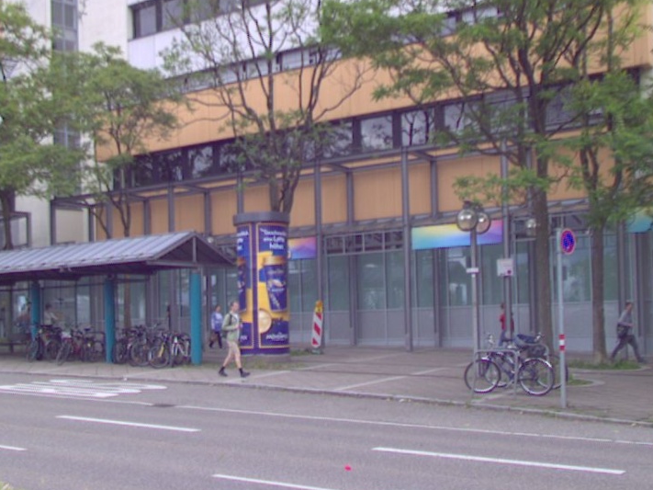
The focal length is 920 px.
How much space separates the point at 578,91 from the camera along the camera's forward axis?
20.2 metres

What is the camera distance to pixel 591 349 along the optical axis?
96.1 ft

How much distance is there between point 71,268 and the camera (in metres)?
25.6

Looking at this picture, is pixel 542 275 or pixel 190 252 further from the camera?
pixel 190 252

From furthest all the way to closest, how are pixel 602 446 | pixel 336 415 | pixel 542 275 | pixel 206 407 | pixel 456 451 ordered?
pixel 542 275
pixel 206 407
pixel 336 415
pixel 602 446
pixel 456 451

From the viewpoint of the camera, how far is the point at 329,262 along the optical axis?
34.4 m

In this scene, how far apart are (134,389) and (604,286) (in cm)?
1236

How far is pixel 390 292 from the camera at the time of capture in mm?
33105

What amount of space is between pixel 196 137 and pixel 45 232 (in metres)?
10.3

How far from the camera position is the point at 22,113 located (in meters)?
32.7

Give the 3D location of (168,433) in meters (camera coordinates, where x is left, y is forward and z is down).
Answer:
(2.27, 12.86, 2.61)

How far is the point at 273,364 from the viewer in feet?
81.6

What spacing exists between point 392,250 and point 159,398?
18.6 meters

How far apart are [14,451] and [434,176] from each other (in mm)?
23239

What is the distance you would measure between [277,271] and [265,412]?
9014 mm

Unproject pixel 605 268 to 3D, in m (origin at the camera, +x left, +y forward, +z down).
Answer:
(-7.20, 24.37, 0.62)

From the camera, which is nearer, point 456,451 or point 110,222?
point 456,451

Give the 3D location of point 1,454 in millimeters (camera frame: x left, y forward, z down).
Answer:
(3761, 10257, 2347)

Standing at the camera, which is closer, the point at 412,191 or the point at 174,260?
the point at 174,260

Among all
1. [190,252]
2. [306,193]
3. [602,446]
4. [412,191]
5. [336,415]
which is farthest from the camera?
[306,193]

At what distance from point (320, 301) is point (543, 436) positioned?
18.4 metres

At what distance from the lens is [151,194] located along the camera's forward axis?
3906 centimetres

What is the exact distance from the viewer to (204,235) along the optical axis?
31.2 metres
